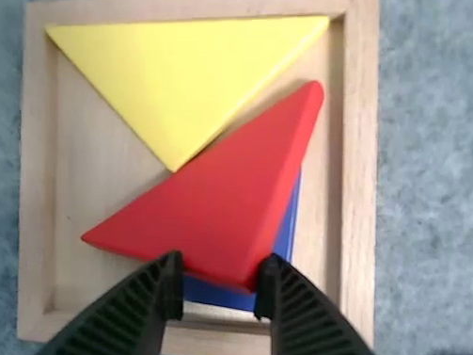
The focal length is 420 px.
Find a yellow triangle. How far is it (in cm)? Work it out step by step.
Pixel: (179, 77)
Endpoints: (187, 21), (192, 156)
Apparent span = √((192 - 187)² + (156 - 21)²) = 135 px
Actual span ≈ 4.5 cm
Depth = focal length × actual span / apparent span = 420 × 4.5 / 135 = 14.0 cm
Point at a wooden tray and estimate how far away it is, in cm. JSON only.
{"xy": [86, 166], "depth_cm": 15.4}
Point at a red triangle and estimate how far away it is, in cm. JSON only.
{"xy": [216, 211], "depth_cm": 12.5}
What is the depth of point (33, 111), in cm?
15.4
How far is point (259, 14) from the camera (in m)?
0.138
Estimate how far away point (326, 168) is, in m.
0.140
